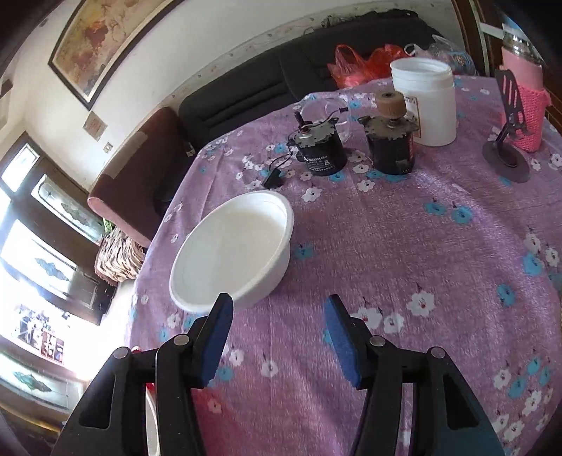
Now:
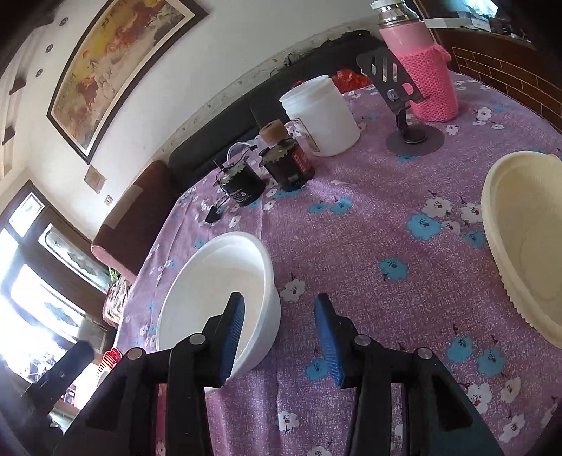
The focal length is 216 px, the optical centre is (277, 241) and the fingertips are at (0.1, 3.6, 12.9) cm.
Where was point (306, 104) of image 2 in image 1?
[431, 87]
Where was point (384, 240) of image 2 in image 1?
[499, 264]
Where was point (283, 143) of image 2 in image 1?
[397, 120]
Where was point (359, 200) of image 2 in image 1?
[480, 216]
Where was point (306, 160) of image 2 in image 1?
[413, 145]
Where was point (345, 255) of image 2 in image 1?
[469, 272]
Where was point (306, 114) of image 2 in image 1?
[426, 96]
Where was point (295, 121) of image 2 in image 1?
[409, 98]
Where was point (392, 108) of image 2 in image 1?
[505, 129]
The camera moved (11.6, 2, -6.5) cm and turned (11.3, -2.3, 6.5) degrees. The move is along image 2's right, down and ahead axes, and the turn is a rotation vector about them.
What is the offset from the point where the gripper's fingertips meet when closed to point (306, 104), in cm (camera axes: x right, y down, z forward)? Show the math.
Match in image 1: (431, 87)
Lens distortion: too large to triangulate
Depth: about 23.2 cm
Right of the camera: about 3.7 cm
Down from the camera: about -17.5 cm
Offset = (right, down, depth) - fingertips = (3.7, -17.5, 23.2) - (0.1, 3.6, 12.9) = (3.6, -21.1, 10.3) cm
Between the fingers? no
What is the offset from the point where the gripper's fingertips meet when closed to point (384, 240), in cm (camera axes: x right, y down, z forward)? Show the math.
Match in image 1: (499, 264)
Lens distortion: too large to triangulate
Depth: about 16.5 cm
Right of the camera: about 8.9 cm
Down from the camera: about -0.1 cm
Offset = (right, down, depth) - fingertips = (8.9, -0.1, 16.5) - (0.1, 3.6, 12.9) = (8.8, -3.7, 3.6) cm
Between the fingers? no
